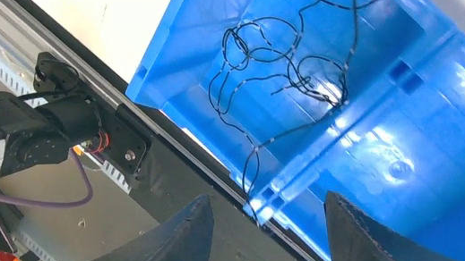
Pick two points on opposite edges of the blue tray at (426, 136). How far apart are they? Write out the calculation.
Physical size ≈ 19.7 cm
Edge pixels: (258, 220), (452, 22)
Size in the image = sqrt((452 - 258)^2 + (220 - 22)^2) = 277 px
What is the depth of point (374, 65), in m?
0.308
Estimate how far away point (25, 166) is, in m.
0.386
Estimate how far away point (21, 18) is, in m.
0.467
